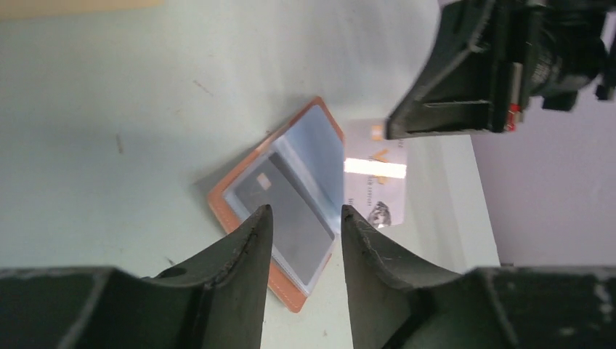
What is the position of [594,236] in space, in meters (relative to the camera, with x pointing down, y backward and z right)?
(0.110, -0.560, 0.516)

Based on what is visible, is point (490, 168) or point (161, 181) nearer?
point (161, 181)

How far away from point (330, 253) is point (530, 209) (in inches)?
22.26

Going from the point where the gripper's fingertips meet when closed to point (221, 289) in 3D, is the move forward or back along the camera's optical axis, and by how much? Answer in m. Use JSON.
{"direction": "back", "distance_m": 0.087}

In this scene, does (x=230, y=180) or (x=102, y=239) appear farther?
(x=230, y=180)

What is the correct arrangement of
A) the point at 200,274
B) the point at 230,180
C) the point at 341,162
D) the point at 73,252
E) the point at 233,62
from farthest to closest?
1. the point at 341,162
2. the point at 233,62
3. the point at 230,180
4. the point at 73,252
5. the point at 200,274

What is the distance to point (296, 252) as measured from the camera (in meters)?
0.237

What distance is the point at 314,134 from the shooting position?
0.283m

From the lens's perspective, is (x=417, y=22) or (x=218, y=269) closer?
(x=218, y=269)

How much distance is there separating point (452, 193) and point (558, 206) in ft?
0.879

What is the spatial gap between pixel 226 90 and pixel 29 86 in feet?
0.354

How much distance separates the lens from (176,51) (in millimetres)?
201

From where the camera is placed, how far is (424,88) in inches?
8.85

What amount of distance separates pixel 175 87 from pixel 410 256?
6.89 inches

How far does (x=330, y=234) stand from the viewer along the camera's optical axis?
269mm

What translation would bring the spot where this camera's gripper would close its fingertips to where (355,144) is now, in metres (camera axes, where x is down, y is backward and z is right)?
(-0.040, -0.075, 0.034)

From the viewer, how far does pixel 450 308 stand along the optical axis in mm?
41

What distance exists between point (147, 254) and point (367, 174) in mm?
151

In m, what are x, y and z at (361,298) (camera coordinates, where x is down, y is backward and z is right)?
(0.035, -0.089, 0.015)

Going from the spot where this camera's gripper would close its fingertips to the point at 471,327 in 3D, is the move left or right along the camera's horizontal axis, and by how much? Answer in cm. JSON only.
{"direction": "right", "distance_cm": 2.0}

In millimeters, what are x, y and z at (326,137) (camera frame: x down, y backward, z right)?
(-36, -294, 16)

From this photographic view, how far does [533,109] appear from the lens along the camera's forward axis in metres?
0.604

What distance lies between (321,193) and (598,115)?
57.8cm

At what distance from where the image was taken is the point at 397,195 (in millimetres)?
243

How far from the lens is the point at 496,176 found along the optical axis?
0.657m

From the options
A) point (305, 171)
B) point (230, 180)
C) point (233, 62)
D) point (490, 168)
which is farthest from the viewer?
point (490, 168)

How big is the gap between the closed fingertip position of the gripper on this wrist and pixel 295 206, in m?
0.099
